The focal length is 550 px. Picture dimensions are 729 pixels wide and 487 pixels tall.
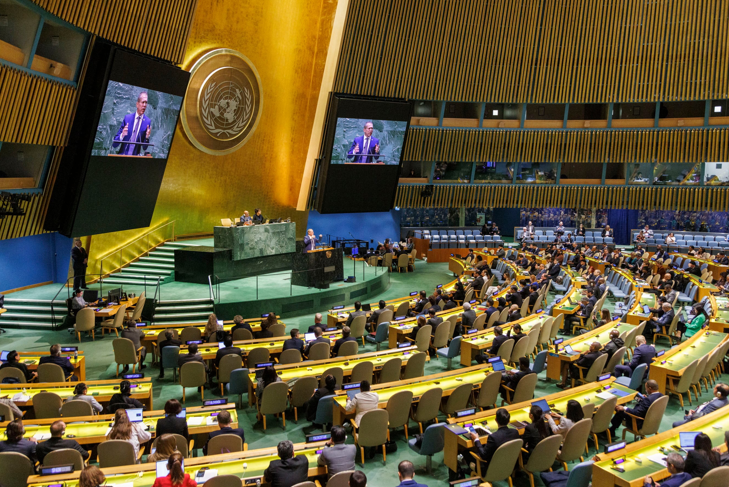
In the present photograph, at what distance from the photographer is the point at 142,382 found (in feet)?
25.7

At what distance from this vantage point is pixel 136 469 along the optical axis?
5241 millimetres

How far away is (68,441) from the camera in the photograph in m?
5.61

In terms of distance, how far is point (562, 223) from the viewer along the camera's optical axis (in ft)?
99.3

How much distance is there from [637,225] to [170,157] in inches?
949

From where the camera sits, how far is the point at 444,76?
2566 cm

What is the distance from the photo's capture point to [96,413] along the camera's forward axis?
701cm

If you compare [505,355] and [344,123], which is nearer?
[505,355]

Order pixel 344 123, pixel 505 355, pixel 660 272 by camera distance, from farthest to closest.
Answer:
pixel 344 123 → pixel 660 272 → pixel 505 355

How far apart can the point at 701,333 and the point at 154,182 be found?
14607mm

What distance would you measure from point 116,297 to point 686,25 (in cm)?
2572

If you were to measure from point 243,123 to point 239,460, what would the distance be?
1640 centimetres

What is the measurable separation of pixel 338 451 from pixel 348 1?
20.5m

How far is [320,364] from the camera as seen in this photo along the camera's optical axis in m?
8.74

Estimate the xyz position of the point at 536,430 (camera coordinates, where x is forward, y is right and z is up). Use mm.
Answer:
(6076, 1916, -2075)

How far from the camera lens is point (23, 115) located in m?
12.0

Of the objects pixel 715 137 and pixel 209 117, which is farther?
pixel 715 137

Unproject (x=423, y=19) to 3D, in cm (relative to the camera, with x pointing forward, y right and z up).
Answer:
(2444, 262, 997)

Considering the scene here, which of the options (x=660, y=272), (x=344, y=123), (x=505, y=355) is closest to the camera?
(x=505, y=355)

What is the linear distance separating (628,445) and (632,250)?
895 inches

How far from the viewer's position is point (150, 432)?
6.21 metres

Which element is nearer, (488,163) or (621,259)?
(621,259)

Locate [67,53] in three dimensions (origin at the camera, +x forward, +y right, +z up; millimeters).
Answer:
(13266, -7189, 4592)
